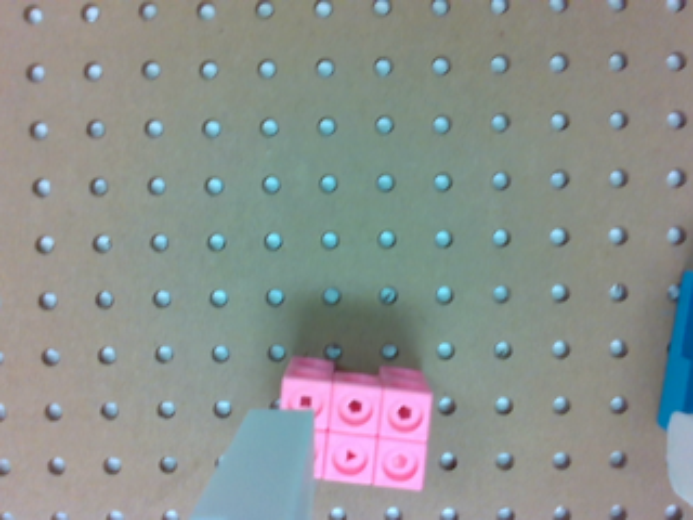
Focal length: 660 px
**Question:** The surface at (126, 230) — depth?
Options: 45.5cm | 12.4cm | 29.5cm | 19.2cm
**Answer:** 29.5cm

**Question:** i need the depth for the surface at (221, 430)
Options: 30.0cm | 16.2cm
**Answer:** 30.0cm

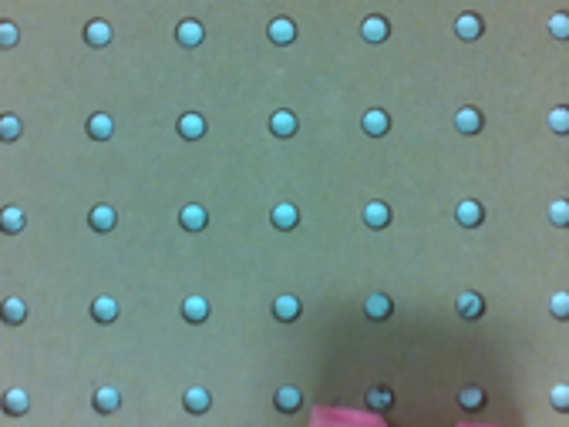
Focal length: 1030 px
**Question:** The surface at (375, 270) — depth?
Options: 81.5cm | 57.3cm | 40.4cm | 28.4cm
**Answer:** 28.4cm

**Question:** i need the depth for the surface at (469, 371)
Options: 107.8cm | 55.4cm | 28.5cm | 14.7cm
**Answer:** 28.5cm

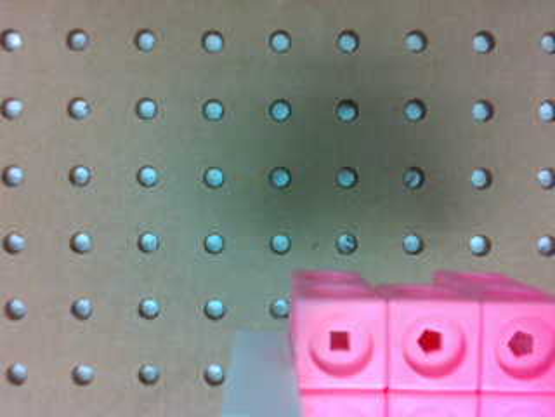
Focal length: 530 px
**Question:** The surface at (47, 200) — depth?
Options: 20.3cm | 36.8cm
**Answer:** 20.3cm

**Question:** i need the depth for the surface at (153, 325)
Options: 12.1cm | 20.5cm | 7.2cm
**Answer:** 20.5cm

